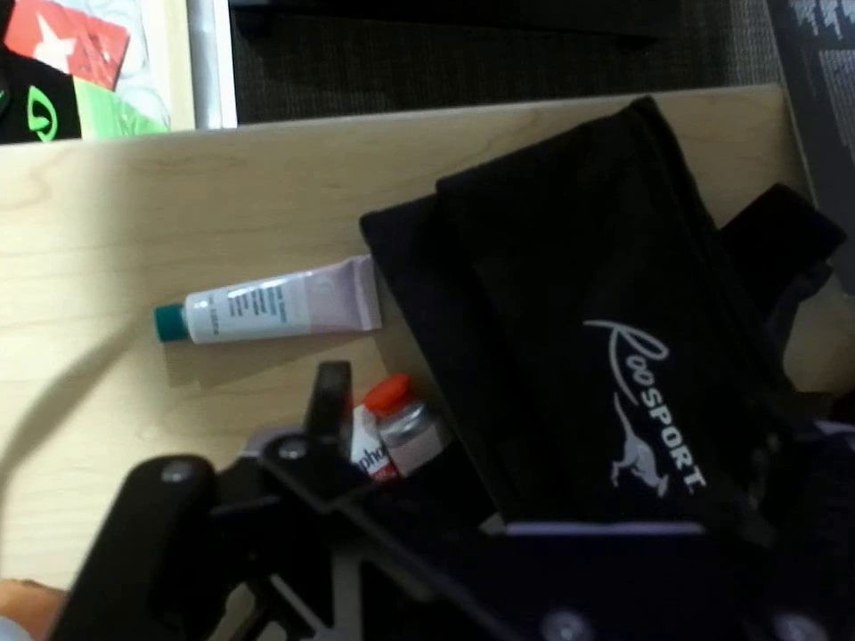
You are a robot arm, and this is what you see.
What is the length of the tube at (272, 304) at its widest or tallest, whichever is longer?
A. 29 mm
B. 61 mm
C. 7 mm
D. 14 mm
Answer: B. 61 mm
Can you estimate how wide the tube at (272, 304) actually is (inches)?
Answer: 0.8 in.
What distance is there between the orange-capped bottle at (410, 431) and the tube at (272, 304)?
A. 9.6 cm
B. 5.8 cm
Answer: B. 5.8 cm
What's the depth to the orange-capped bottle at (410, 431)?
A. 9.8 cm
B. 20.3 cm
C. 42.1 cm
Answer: B. 20.3 cm
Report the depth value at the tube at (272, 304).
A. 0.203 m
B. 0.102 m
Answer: A. 0.203 m
